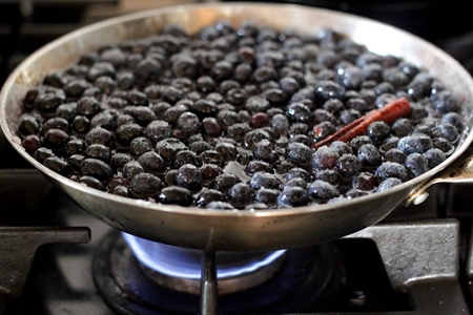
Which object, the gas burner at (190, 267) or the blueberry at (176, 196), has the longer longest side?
The gas burner

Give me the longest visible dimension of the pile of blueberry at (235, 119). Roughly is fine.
~25 centimetres

